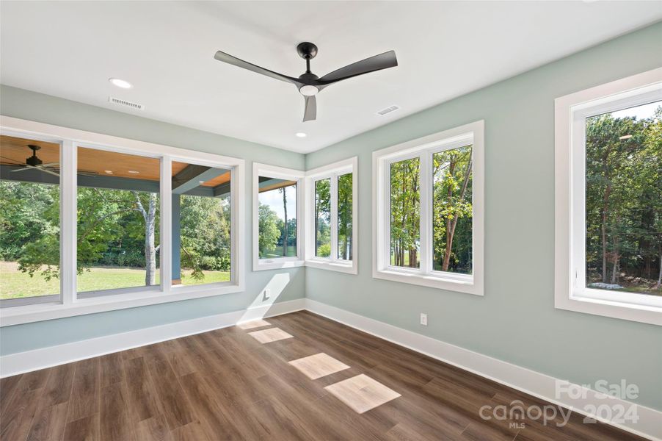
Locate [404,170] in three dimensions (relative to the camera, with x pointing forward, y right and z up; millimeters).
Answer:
(3529, 937, 629)

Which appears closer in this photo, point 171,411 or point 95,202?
point 171,411

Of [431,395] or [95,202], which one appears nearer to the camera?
[431,395]

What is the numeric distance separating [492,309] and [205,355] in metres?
2.98

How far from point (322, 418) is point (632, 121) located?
314cm

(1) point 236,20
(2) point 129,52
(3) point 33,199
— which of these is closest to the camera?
(1) point 236,20

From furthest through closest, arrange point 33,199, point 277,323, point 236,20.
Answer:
point 277,323, point 33,199, point 236,20

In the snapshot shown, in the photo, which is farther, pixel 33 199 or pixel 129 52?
pixel 33 199

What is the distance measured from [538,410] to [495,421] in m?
0.40

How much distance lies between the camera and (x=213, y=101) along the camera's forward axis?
2.96 m

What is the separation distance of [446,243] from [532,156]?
3.82 ft

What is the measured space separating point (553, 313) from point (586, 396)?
59 centimetres

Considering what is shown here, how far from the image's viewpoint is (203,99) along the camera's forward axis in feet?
9.61

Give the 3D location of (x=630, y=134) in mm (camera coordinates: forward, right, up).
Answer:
(2033, 2188, 626)

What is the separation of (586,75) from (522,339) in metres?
2.14

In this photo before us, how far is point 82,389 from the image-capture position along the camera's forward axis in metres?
2.42

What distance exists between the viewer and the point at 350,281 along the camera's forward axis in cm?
404

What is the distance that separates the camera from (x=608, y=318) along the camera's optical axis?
199 centimetres

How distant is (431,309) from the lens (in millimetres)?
3020

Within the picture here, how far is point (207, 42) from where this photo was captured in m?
2.04

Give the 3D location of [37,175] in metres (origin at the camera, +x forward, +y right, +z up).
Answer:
(2.91, -3.07, 0.47)

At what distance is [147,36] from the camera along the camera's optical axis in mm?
1979

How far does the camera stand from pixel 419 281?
10.3ft
